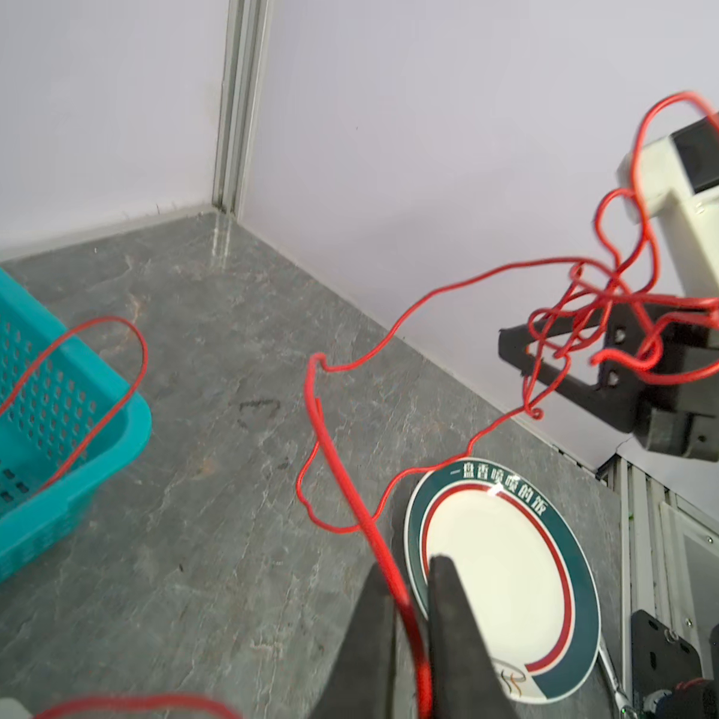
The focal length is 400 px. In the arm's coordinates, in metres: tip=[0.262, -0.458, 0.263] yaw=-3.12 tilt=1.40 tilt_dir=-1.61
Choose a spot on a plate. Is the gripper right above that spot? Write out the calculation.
Plate: pixel (482, 517)
Going straight down, the gripper lands: below the picture
Gap right in the picture ≈ 0.178 m
Gap up in the picture ≈ 0.189 m
Picture right, in the arm's axes = (cos(yaw), sin(yaw)) = (cos(-3.12), sin(-3.12)) = (-1.000, -0.022)
Picture up, in the arm's axes = (-sin(yaw), cos(yaw)) = (0.022, -1.000)
Move = gap right × picture right + gap up × picture up = 0.178 × (-1.000, -0.022) + 0.189 × (0.022, -1.000) = (-0.174, -0.193) m
Target = tip + move = (0.262, -0.458) + (-0.174, -0.193) = (0.088, -0.651) m
Distance to move = √((-0.174)² + (-0.193)²) = 0.260 m
Lined up (within 0.02 m)? 0.260 ≥ 0.02, so no
